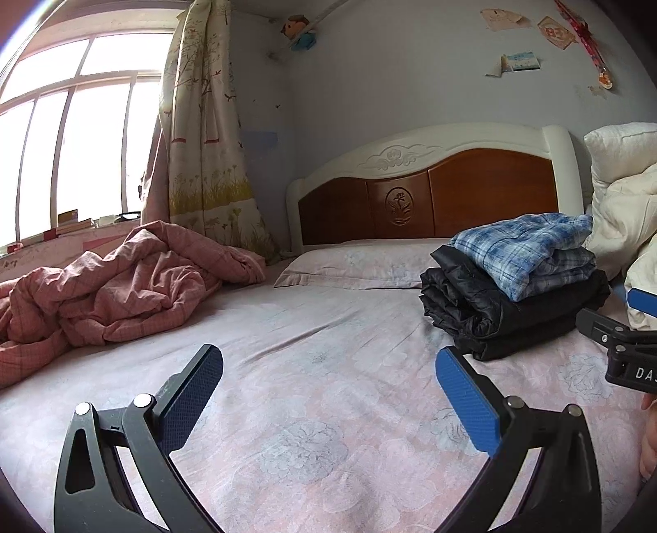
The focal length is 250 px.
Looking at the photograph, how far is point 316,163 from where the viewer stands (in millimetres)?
1337

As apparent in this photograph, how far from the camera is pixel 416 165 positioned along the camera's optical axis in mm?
904

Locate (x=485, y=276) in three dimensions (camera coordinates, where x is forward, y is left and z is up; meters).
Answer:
(0.277, -0.204, -0.004)

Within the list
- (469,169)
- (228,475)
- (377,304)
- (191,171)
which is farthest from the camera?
(191,171)

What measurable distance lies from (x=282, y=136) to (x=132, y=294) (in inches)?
53.82

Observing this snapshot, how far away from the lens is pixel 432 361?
27.8 cm

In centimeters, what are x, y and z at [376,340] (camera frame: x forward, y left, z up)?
(36.5, -7.6, -10.1)

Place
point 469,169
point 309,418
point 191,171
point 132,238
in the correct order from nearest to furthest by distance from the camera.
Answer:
1. point 309,418
2. point 132,238
3. point 469,169
4. point 191,171

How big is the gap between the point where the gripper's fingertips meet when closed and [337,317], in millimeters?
359

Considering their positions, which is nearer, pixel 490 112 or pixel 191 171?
pixel 490 112

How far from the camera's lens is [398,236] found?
40.38 inches

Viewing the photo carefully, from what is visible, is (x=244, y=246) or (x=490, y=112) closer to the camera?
(x=490, y=112)

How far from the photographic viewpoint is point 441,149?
812 mm

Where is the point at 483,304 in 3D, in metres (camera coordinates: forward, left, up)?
(0.251, -0.184, -0.036)

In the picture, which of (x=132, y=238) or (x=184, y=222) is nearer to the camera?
(x=132, y=238)

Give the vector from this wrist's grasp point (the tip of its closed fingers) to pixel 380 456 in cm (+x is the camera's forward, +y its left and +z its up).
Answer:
(2.8, -4.3, -11.2)

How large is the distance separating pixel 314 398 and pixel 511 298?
25.2cm

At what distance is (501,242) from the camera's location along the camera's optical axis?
26.7cm

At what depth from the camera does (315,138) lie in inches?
51.60

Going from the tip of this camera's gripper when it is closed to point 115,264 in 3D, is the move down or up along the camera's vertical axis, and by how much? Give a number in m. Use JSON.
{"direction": "up", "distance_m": 0.059}

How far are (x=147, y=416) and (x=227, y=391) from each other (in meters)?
0.253

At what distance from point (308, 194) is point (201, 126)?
0.705 meters

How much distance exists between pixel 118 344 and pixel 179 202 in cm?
73.8

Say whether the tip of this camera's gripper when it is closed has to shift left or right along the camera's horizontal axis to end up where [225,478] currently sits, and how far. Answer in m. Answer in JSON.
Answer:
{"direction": "left", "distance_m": 0.082}

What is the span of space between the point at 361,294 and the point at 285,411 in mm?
396

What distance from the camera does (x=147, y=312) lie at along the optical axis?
0.480m

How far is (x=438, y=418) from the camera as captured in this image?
0.602 ft
